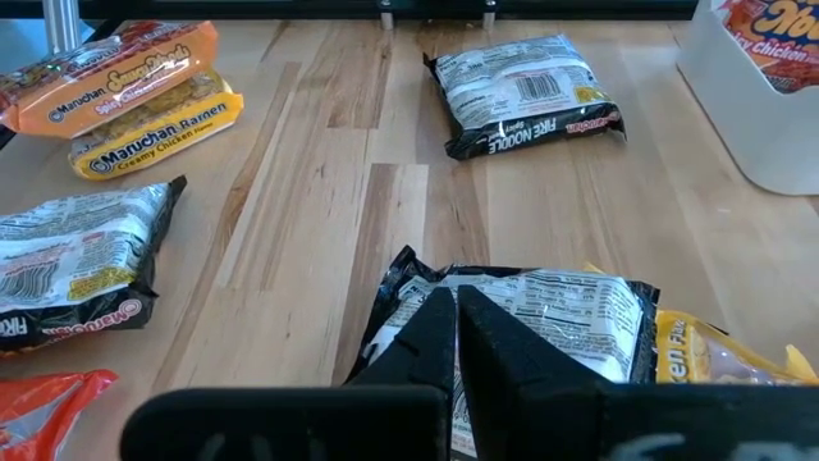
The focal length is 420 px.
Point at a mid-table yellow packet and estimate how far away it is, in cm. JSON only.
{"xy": [197, 109], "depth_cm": 32.8}
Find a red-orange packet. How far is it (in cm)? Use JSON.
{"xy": [772, 26], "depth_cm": 29.8}
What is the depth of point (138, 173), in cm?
32.6
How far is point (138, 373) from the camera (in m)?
0.233
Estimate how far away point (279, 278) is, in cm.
26.6
